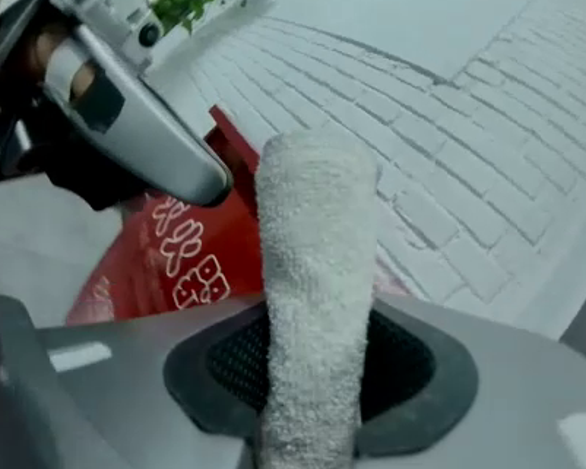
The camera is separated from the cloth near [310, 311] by 7 centimetres.
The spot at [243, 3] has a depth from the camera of 92 centimetres.
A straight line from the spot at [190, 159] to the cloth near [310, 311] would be 8 centimetres long.
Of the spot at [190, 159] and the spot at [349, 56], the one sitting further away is the spot at [349, 56].
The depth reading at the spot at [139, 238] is 28 centimetres.
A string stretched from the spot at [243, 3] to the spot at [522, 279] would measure 181 centimetres.
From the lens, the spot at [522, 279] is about 25 centimetres away.
